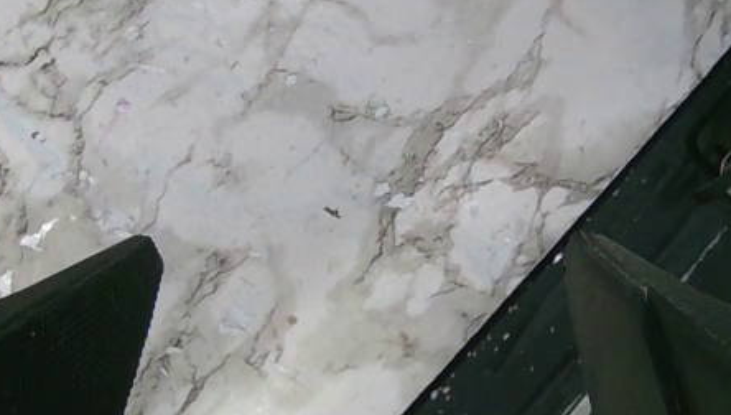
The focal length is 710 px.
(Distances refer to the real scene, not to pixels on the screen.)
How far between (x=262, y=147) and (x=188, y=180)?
1.44 inches

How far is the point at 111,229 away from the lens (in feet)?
1.05

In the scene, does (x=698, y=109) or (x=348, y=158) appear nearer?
(x=348, y=158)

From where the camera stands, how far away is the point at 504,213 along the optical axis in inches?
14.13

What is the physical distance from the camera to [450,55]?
354 mm

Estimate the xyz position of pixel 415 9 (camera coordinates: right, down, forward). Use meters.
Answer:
(0.025, -0.099, 0.350)

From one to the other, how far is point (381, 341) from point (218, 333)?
7.6 centimetres

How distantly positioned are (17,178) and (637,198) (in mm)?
302

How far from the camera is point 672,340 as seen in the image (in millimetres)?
97

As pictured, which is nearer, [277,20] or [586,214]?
[277,20]

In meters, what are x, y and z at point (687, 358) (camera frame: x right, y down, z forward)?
(0.042, 0.020, 0.092)

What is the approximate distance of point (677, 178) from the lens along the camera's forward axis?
1.246 ft

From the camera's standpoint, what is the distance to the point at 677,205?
38.0 cm

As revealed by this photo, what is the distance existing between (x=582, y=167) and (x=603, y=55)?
62 mm

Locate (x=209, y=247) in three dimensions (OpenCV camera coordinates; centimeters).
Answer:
(-7.0, 1.8, 32.9)

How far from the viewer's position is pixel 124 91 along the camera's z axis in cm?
32.1

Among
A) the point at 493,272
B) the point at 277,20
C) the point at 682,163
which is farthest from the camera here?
the point at 682,163

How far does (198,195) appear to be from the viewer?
12.92 inches

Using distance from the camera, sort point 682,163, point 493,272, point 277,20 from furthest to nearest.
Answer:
point 682,163
point 493,272
point 277,20

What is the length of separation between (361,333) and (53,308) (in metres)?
0.25

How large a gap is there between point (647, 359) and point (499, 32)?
0.28 m

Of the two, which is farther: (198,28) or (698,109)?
(698,109)

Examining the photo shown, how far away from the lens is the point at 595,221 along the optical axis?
1.216 feet
